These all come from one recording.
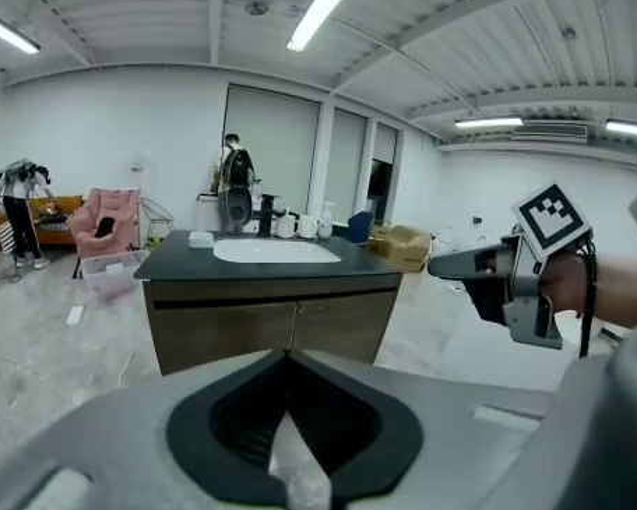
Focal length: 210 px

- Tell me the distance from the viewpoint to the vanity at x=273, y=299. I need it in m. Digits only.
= 0.54
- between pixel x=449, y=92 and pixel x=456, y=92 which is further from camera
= pixel x=449, y=92
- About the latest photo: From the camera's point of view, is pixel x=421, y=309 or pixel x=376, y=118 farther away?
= pixel x=376, y=118
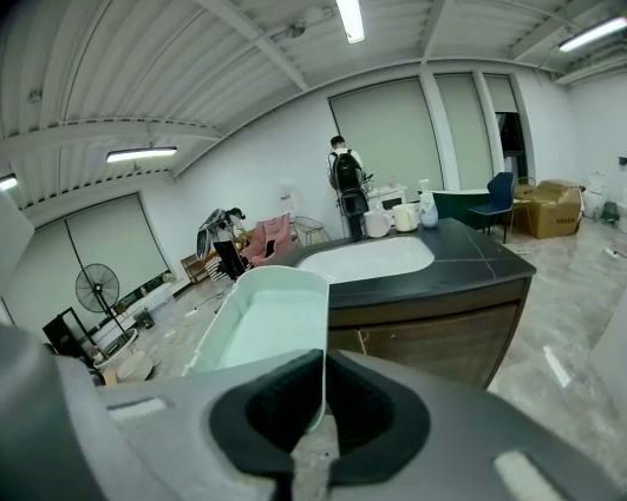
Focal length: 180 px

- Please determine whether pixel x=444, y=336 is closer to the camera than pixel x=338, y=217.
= Yes
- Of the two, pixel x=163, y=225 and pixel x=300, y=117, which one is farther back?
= pixel x=163, y=225
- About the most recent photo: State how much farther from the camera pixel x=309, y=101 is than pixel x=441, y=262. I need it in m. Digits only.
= 2.26
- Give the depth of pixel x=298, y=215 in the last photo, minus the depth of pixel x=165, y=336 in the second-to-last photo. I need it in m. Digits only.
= 2.94
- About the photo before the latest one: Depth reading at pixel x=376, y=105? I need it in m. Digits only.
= 3.31
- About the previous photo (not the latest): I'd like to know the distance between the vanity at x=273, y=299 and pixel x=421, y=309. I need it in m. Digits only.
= 2.02
